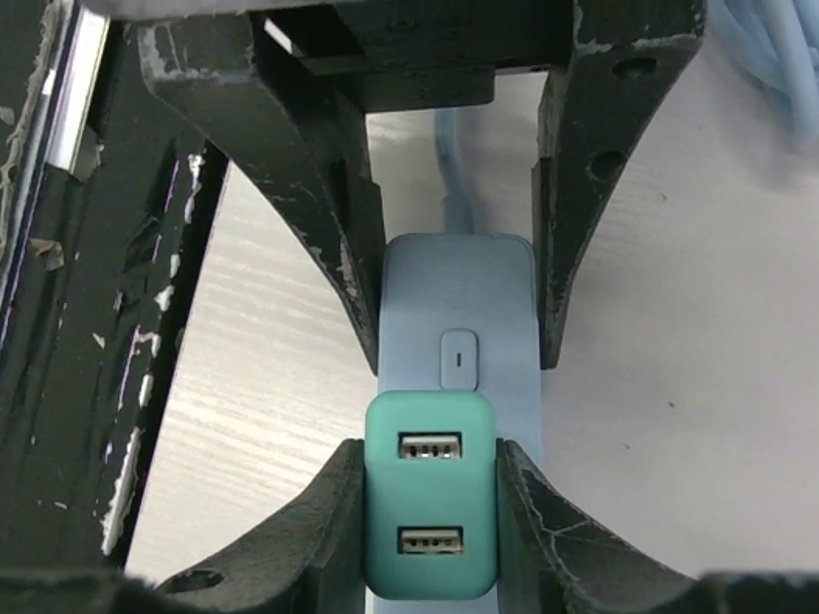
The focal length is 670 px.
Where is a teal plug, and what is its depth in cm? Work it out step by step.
Position in the image: (431, 439)
Endpoints: (431, 392), (431, 599)
Size in the image = 599 - 392 = 207 px
Physical size ≈ 3.9 cm
Distance from the camera = focal length * physical size / size in the image = 670 * 3.9 / 207 = 12.6 cm
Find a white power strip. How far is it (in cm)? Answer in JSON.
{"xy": [459, 279], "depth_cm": 19.0}
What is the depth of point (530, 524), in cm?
9.4
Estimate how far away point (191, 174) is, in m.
0.241
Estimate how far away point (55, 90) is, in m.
0.242
